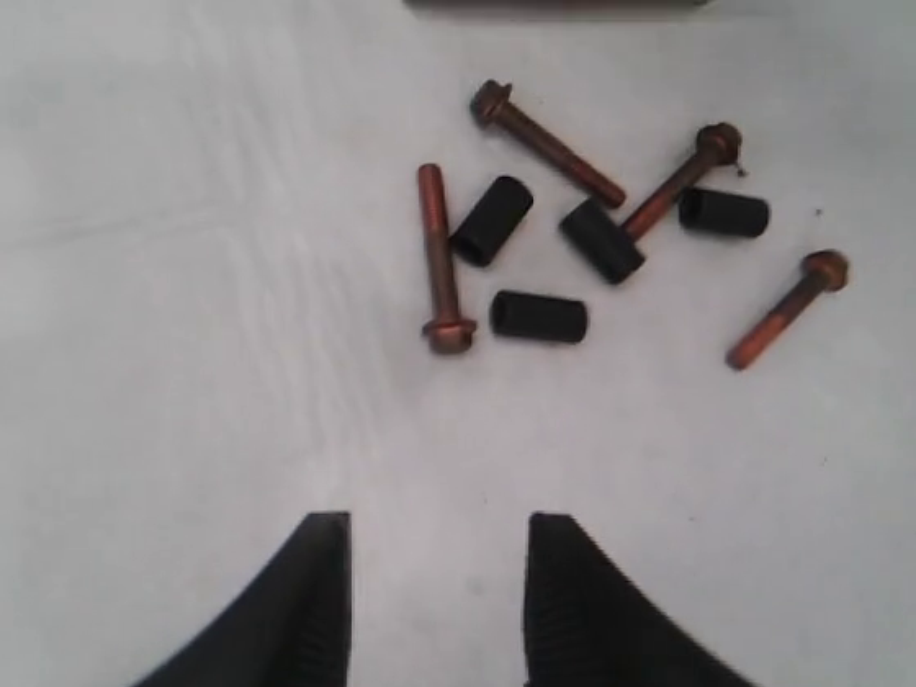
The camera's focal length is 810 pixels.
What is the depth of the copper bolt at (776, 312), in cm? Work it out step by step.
Physical span: about 6.6 cm
Edges: (728, 353), (843, 256)
Apparent span = sqrt((843 - 728)^2 + (353 - 256)^2) = 150 px
Depth = focal length * physical span / apparent span = 810 * 6.6 / 150 = 35.6 cm
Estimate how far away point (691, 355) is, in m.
0.331
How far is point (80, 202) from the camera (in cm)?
27.3
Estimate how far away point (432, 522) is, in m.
0.283
